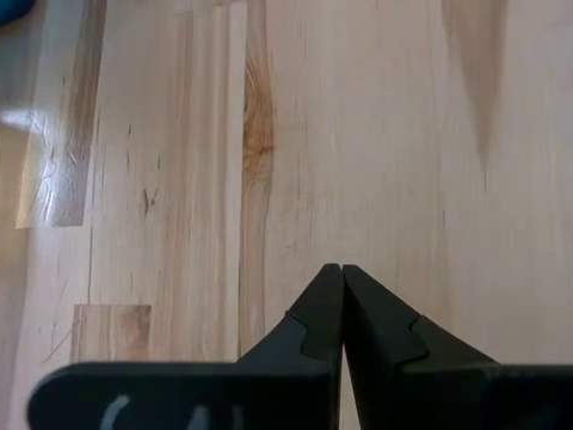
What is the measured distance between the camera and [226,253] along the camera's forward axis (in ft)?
0.586

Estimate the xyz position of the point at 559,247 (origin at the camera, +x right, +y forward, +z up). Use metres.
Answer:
(0.103, 0.138, -0.012)

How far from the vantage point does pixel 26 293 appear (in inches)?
8.19

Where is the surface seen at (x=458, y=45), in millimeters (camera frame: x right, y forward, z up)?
(76, 165, 74)

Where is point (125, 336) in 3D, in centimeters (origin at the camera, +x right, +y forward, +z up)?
(-7.5, 18.6, -5.7)

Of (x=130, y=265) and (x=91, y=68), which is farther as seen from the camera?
(x=91, y=68)

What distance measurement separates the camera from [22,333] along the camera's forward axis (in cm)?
20.4

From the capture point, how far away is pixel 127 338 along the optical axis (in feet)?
0.608

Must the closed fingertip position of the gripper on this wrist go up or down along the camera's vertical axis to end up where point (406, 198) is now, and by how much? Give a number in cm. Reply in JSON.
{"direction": "up", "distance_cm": 2.7}

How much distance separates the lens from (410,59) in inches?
6.71

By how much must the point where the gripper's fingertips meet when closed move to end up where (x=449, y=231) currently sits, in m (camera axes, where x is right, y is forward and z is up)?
(0.048, 0.043, 0.013)

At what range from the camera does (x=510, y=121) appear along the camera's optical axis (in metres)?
0.152

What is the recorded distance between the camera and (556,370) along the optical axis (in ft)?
0.111

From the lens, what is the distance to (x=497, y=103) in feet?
0.509

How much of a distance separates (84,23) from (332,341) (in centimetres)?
25.2

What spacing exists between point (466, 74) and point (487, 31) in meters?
0.022

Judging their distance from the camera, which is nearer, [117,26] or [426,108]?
[426,108]

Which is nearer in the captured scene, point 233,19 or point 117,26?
point 233,19

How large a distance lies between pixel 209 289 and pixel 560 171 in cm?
15.4

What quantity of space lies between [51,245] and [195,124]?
100mm

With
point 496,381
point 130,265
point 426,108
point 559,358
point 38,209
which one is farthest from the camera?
point 38,209

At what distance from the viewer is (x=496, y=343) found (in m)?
0.138

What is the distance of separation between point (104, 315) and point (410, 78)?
18.2 centimetres

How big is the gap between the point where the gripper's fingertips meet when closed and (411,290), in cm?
5.5

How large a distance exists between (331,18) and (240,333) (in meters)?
0.154

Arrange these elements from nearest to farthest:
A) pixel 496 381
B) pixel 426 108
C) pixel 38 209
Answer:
pixel 496 381 → pixel 426 108 → pixel 38 209

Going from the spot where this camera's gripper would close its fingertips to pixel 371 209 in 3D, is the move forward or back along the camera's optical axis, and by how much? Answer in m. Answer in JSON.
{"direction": "forward", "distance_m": 0.054}
